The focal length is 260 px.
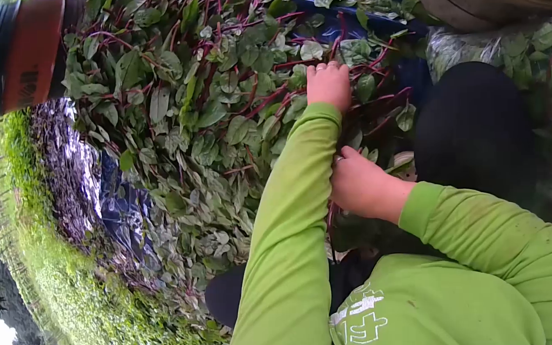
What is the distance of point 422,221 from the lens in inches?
10.81

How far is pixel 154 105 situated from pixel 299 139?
1.357 feet

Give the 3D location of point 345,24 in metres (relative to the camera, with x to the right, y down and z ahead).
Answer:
(0.143, -0.359, 0.530)

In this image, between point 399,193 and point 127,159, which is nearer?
point 399,193

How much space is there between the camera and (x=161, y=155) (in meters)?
0.73

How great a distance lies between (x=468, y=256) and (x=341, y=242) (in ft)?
0.92

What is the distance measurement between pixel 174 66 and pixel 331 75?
35.5cm

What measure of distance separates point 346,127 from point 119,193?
1.11 meters

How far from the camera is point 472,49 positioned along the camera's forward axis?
1.055 feet

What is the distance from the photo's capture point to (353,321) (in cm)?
22.1

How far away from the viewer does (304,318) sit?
21.1 cm

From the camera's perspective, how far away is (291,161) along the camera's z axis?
0.34 metres

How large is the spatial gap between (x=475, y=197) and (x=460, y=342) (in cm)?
17.5

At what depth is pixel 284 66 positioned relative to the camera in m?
0.56

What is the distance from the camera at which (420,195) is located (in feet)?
0.92

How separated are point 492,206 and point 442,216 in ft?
0.21

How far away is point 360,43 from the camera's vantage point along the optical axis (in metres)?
0.52

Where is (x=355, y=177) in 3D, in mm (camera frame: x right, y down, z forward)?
(112, 7, 356)

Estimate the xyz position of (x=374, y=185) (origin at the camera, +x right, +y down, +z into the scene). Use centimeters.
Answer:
(13.2, 1.7, 33.1)
